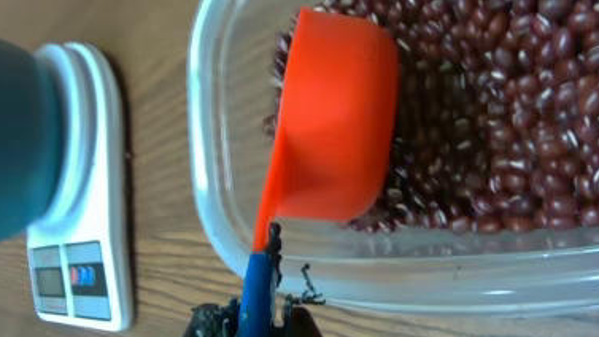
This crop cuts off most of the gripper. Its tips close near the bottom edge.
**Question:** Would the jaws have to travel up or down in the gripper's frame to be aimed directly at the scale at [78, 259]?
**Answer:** down

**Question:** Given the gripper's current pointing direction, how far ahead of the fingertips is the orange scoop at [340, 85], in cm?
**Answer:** 5.8 centimeters

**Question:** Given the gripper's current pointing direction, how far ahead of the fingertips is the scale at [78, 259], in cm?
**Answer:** 23.8 centimeters

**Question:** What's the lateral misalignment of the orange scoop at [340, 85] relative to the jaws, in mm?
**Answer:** right 18 millimeters

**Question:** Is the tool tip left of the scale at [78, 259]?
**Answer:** nope

